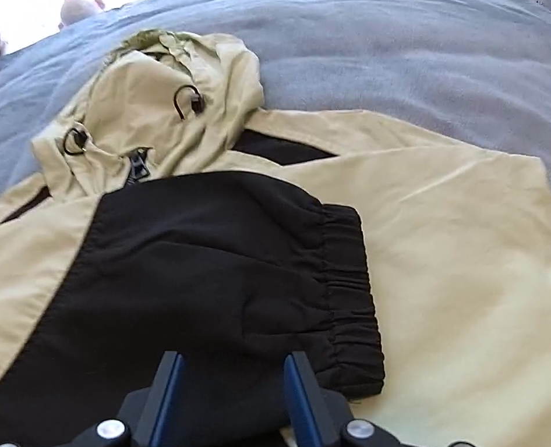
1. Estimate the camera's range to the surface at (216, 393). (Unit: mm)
149 mm.
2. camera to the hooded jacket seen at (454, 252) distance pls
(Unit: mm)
180 mm.
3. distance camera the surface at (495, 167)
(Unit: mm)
214 mm.
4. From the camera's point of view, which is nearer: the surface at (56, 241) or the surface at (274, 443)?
The surface at (274, 443).
